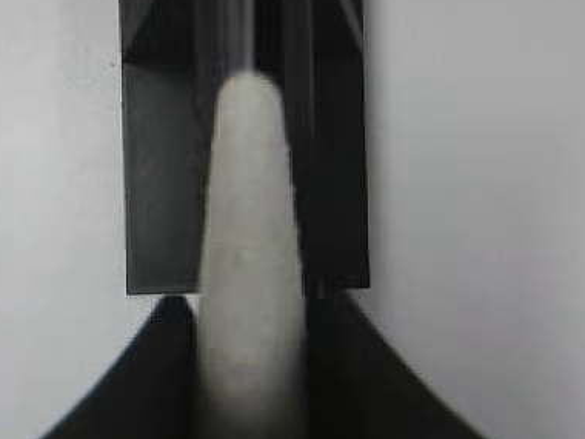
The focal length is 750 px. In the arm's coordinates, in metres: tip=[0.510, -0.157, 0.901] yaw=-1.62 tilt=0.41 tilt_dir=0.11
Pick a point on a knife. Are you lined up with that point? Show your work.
Knife: pixel (248, 242)
Where the gripper would land: (255, 354)
Error right in the image ≈ 0.000 m
Error up in the image ≈ 0.019 m
Image right, in the arm's axes = (cos(yaw), sin(yaw)) = (cos(-1.62), sin(-1.62)) = (-0.049, -0.999)
Image up, in the arm's axes = (-sin(yaw), cos(yaw)) = (0.999, -0.049)
Move = error right * image right + error up * image up = 0.000 * (-0.049, -0.999) + 0.019 * (0.999, -0.049) = (0.019, -0.001) m
Target = tip + move = (0.510, -0.157) + (0.019, -0.001) = (0.529, -0.158) m
Distance to move = sqrt(0.019^2 + (-0.001)^2) = 0.019 m
Lined up (within 0.02 m)? 0.019 < 0.02, so yes
